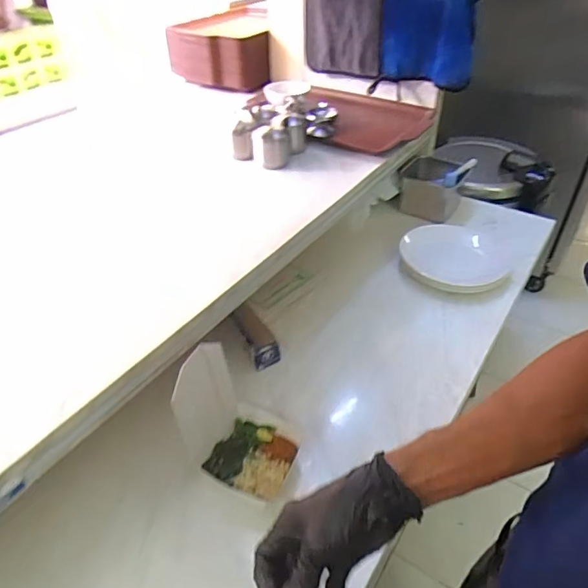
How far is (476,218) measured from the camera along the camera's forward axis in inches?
50.31

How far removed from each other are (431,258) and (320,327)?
297 mm

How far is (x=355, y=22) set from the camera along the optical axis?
1224 millimetres

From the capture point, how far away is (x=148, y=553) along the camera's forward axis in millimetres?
653

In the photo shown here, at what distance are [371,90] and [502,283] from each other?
635 mm

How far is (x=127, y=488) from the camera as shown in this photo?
0.715 metres

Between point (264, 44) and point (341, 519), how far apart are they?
1.307m

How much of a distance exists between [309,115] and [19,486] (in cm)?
99.2

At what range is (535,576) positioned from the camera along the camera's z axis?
0.347 metres

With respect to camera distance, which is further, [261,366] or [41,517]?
[261,366]

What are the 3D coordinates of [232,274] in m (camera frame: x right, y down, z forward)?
(-0.168, -0.052, 1.312)

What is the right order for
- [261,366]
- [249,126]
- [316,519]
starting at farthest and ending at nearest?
[249,126] > [261,366] > [316,519]

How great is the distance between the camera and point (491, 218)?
1.277 metres

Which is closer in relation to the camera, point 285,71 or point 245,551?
point 245,551

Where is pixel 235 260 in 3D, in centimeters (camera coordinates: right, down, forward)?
(-16.1, -9.4, 131.8)

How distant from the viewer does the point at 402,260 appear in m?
1.048

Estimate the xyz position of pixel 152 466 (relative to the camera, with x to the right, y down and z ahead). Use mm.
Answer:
(-220, 268, 740)

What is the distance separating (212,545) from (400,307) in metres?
0.636

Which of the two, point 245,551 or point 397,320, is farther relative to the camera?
point 397,320

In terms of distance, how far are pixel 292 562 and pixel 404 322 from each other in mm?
727

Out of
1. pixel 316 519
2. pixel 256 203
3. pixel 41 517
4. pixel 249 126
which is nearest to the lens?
pixel 316 519

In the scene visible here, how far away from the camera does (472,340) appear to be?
3.387ft

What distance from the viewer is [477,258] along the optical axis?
1101 mm
